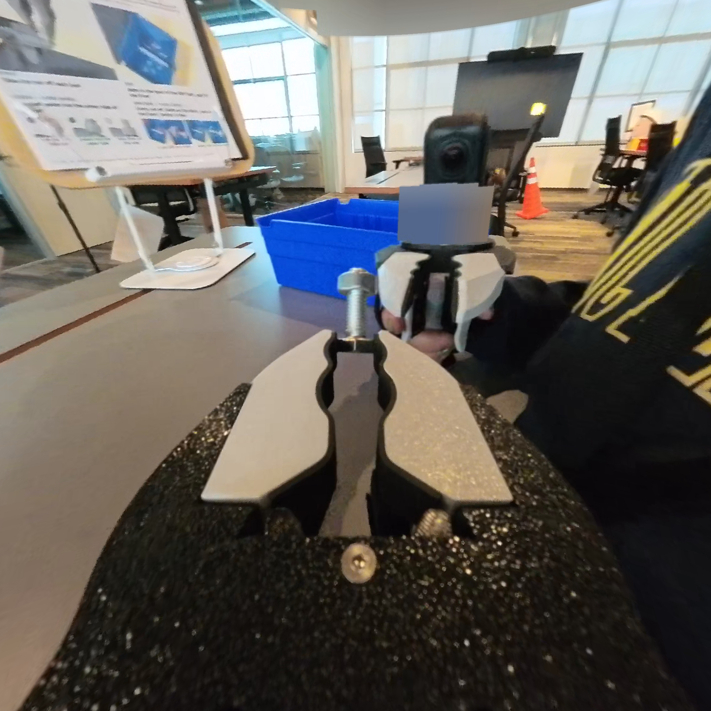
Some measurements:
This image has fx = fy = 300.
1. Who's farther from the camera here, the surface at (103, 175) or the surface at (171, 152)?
surface at (171, 152)
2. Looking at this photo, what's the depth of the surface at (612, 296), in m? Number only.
0.16
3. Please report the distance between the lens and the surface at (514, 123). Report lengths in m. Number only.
4.44
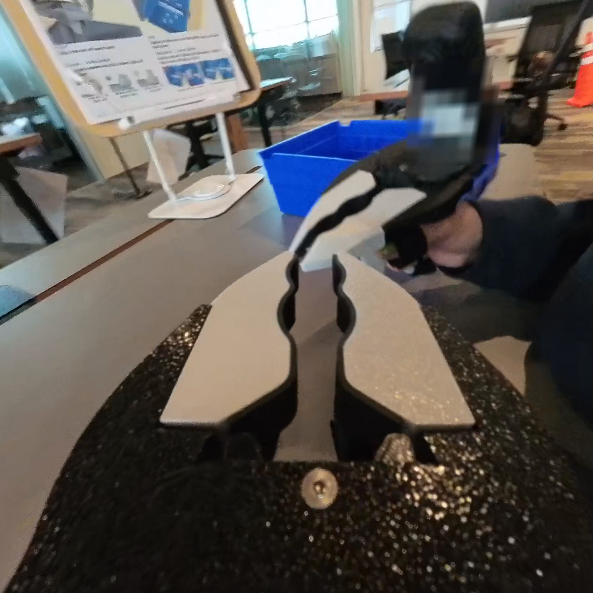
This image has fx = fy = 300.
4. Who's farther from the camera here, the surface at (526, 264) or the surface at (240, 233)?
surface at (240, 233)
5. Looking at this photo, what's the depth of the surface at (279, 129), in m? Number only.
4.46
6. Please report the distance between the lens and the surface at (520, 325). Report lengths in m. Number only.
0.26
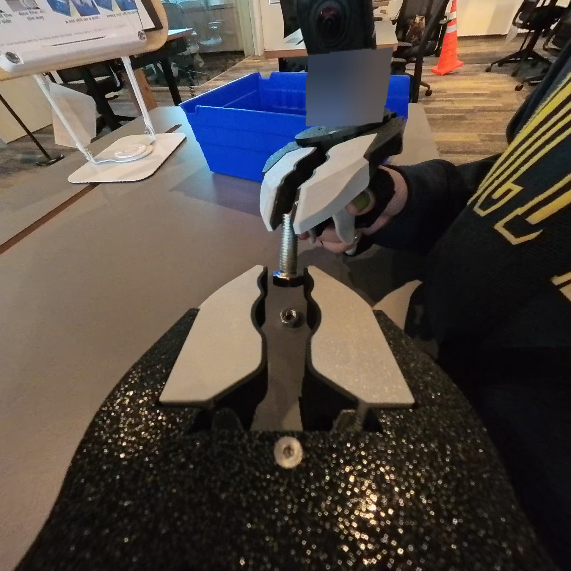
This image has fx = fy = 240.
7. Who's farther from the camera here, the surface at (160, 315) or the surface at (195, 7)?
surface at (195, 7)
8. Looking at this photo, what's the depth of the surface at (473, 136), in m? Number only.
2.08
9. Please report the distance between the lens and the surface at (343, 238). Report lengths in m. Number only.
0.15
